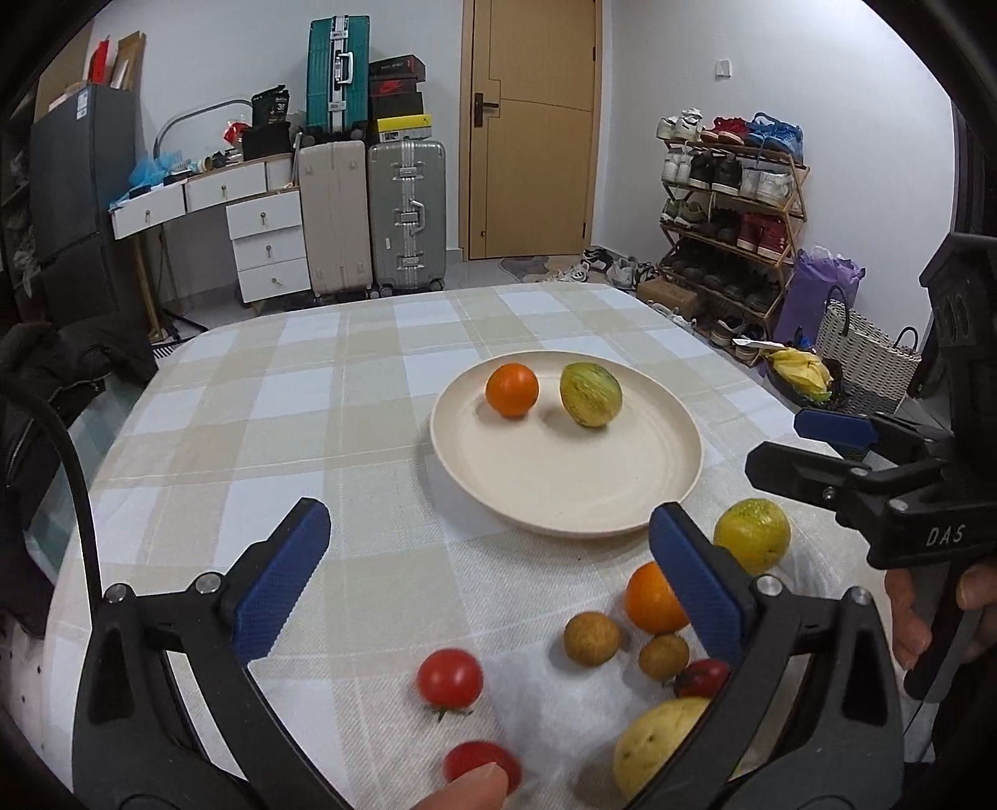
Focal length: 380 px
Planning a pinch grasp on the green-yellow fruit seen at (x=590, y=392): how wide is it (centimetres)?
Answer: about 5.6 centimetres
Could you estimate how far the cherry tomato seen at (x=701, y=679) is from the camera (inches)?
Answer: about 5.4 inches
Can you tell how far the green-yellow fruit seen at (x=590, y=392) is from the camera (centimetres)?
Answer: about 32.9 centimetres
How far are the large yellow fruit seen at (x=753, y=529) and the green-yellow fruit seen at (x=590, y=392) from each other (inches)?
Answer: about 7.2 inches
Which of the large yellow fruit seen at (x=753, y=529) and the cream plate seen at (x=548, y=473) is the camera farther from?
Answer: the cream plate
